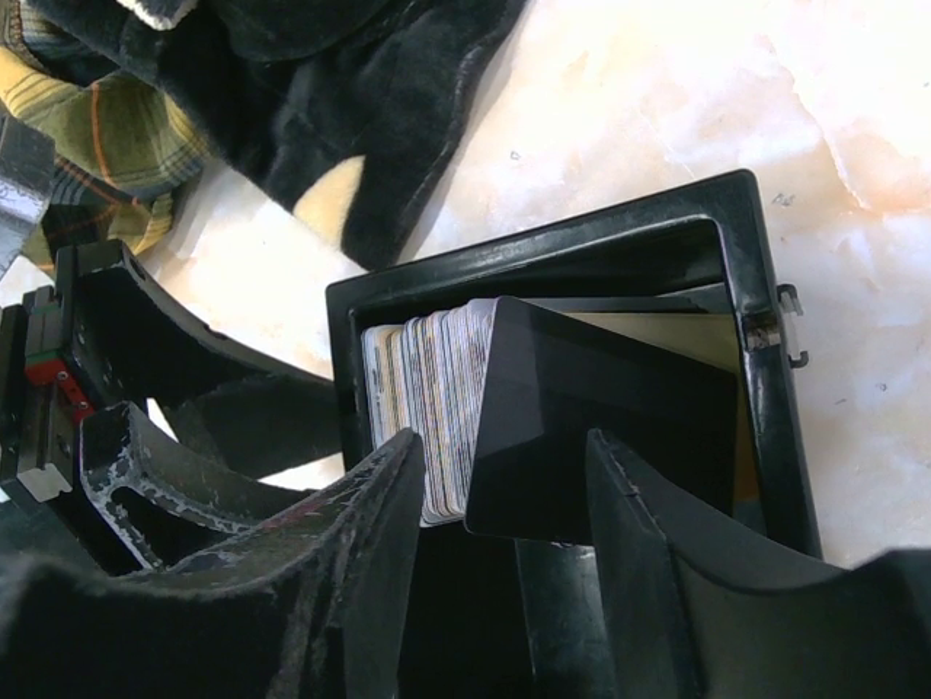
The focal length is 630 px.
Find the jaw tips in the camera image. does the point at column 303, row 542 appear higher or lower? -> lower
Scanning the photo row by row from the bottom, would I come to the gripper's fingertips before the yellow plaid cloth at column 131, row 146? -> yes
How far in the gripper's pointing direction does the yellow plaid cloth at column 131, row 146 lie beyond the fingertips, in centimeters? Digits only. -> 16.2
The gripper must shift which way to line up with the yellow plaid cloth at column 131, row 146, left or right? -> left
